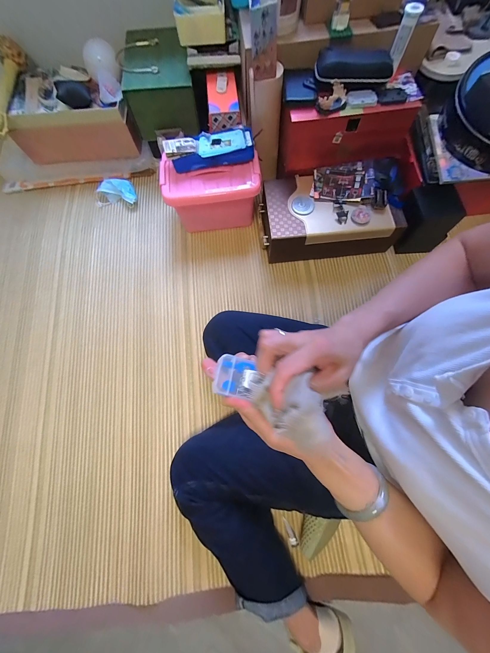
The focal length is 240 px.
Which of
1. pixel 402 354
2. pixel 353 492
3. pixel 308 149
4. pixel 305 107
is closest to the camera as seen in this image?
pixel 353 492

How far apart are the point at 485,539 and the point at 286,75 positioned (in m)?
0.83

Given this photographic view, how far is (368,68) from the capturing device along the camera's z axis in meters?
0.50

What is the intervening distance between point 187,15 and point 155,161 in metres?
0.36

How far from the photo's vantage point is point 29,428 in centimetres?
61.3

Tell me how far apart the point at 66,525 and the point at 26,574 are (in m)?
0.11

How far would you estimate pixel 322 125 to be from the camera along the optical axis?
0.55 metres

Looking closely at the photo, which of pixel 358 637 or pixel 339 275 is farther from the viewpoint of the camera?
pixel 358 637

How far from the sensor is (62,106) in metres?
0.68

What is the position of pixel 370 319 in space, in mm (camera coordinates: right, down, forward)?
(156, -9, 296)

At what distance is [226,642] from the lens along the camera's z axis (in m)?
0.82

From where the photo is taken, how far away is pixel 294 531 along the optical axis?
0.54 metres

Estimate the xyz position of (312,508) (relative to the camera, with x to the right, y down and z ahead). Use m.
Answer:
(0.130, 0.354, 0.462)

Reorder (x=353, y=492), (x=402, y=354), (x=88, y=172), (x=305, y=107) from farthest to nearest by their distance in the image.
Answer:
1. (x=88, y=172)
2. (x=305, y=107)
3. (x=402, y=354)
4. (x=353, y=492)

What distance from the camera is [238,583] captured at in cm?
48.8

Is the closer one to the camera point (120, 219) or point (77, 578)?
point (77, 578)

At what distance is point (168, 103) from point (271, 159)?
1.050 feet

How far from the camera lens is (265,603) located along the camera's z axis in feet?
1.54

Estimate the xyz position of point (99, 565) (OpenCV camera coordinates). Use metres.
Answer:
(-0.324, 0.531, 0.529)

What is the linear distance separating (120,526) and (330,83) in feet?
3.65

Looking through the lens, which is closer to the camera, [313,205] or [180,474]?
[180,474]

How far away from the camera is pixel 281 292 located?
68.5cm

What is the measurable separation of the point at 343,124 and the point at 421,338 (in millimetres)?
557
